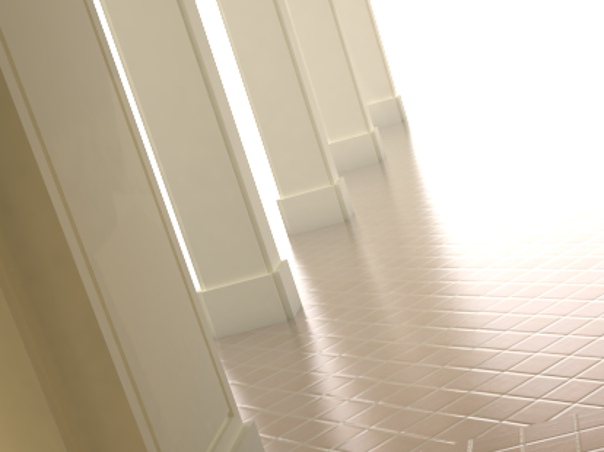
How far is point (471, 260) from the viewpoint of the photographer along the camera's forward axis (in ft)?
36.3

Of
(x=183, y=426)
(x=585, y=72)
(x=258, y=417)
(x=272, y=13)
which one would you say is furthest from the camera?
(x=585, y=72)

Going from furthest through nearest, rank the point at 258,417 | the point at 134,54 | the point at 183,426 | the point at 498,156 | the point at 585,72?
the point at 585,72 > the point at 498,156 > the point at 134,54 > the point at 258,417 > the point at 183,426

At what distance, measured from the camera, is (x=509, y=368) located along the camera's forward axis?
7.98 m

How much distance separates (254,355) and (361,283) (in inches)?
64.2

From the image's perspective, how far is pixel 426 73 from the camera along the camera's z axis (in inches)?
1155

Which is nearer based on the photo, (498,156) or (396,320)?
(396,320)

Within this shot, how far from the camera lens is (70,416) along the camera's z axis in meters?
5.75

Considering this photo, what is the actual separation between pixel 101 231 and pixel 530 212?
22.9 ft

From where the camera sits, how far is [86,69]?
20.9 ft

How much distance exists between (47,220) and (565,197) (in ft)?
25.3

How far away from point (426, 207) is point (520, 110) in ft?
19.0

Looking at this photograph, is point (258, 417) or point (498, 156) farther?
point (498, 156)

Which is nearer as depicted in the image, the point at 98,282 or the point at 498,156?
the point at 98,282

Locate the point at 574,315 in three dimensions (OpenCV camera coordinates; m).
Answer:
(1.86, 0.61, 8.62)

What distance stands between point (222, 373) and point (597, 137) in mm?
9092

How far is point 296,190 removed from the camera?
14690mm

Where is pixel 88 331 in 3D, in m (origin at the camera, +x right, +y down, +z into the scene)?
(-0.91, 0.46, 5.64)

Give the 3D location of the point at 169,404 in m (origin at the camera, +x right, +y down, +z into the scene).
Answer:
(-0.62, 0.85, 6.16)

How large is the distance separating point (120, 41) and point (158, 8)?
0.41m

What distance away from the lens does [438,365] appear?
334 inches

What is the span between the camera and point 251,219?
10.9 meters

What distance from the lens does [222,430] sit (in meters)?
6.84
